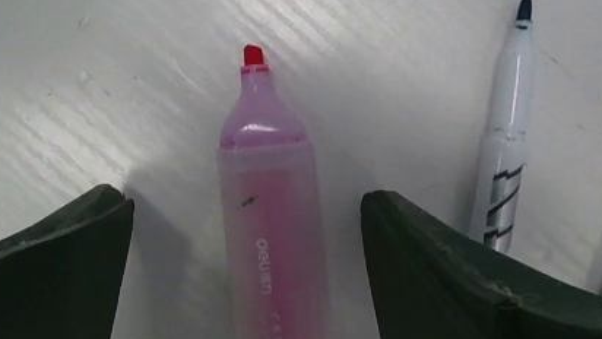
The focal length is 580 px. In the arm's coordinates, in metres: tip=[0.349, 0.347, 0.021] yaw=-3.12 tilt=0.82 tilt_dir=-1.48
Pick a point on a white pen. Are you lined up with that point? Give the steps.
White pen: at (503, 142)
Where the gripper would land if lowered vertically: (245, 201)
Offset right in the picture ≈ 0.064 m
Offset up in the picture ≈ 0.016 m
Picture right, in the arm's axes = (cos(yaw), sin(yaw)) = (cos(-3.12), sin(-3.12)) = (-1.000, -0.022)
Picture up, in the arm's axes = (-sin(yaw), cos(yaw)) = (0.022, -1.000)
Move = offset right * picture right + offset up * picture up = 0.064 * (-1.000, -0.022) + 0.016 * (0.022, -1.000) = (-0.064, -0.017) m
New position = tip + move = (0.349, 0.347) + (-0.064, -0.017) = (0.285, 0.330) m
Length of the move = sqrt((-0.064)^2 + (-0.017)^2) = 0.066 m
Lined up (within 0.02 m)? 0.066 >= 0.02, so no
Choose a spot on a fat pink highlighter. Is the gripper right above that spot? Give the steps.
Fat pink highlighter: at (276, 254)
Where the gripper would land if lowered vertically: (245, 201)
Offset right in the picture ≈ 0.008 m
Offset up in the picture ≈ -0.012 m
Picture right, in the arm's axes = (cos(yaw), sin(yaw)) = (cos(-3.12), sin(-3.12)) = (-1.000, -0.022)
Picture up, in the arm's axes = (-sin(yaw), cos(yaw)) = (0.022, -1.000)
Move = offset right * picture right + offset up * picture up = 0.008 * (-1.000, -0.022) + (-0.012) * (0.022, -1.000) = (-0.008, 0.012) m
New position = tip + move = (0.349, 0.347) + (-0.008, 0.012) = (0.341, 0.359) m
Length of the move = sqrt((-0.008)^2 + 0.012^2) = 0.014 m
Lined up (within 0.02 m)? 0.014 < 0.02, so yes
